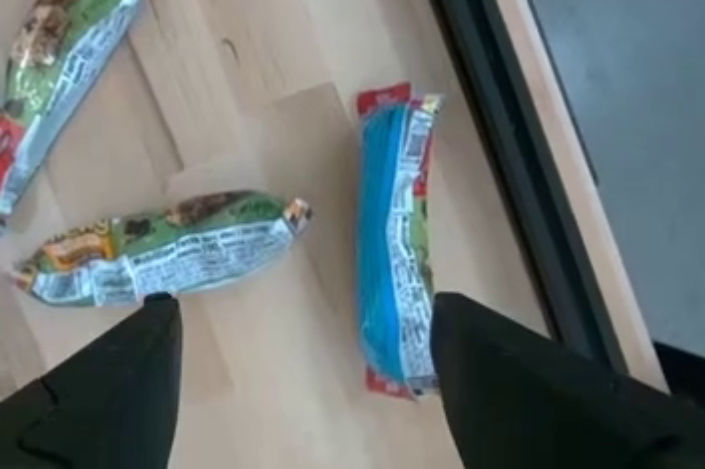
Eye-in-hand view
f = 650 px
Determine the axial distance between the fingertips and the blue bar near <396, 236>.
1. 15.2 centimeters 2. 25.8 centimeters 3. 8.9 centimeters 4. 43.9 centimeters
1. 15.2 centimeters

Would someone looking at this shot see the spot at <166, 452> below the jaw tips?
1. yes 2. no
1. yes

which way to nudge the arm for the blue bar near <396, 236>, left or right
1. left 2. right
2. right

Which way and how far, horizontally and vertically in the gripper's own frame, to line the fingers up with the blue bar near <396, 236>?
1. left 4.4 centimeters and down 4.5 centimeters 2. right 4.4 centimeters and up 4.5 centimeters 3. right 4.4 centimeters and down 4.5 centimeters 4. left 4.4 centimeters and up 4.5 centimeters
3. right 4.4 centimeters and down 4.5 centimeters

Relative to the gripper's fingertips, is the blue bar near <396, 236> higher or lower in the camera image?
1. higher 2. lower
1. higher

